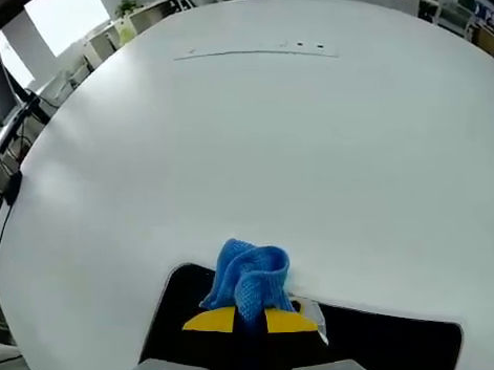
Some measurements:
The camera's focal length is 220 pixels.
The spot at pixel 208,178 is 0.0 cm above the table.
